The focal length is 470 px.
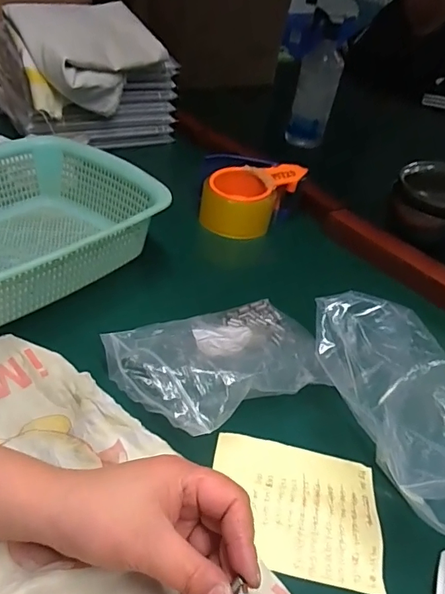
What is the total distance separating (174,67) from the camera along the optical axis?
785 mm

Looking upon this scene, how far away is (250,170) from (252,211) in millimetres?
66

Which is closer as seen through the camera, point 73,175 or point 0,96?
point 73,175

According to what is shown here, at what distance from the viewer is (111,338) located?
404 mm

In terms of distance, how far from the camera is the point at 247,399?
15.62 inches

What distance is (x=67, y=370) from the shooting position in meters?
0.38

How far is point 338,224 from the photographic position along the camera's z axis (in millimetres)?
674

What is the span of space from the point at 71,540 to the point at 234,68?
1.19m

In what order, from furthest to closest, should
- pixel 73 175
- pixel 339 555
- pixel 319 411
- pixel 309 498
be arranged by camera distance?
pixel 73 175
pixel 319 411
pixel 309 498
pixel 339 555

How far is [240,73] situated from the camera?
1208 millimetres

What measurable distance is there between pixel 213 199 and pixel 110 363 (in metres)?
0.31

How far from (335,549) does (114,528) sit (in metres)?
0.16

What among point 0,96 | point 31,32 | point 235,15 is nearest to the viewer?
point 31,32

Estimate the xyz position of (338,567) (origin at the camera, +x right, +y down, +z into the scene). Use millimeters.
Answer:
(75, 177, 296)

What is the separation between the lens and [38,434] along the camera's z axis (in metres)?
0.33

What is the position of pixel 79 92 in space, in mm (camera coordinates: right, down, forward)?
(-204, -278, 687)

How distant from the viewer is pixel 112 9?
2.491 ft

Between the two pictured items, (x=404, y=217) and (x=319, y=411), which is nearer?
(x=319, y=411)

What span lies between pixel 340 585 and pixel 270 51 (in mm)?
1152

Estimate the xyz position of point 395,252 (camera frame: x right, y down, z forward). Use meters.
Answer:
(0.210, -0.048, 0.628)

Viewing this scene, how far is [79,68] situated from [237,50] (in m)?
0.62

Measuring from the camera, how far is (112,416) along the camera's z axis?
35.1 centimetres
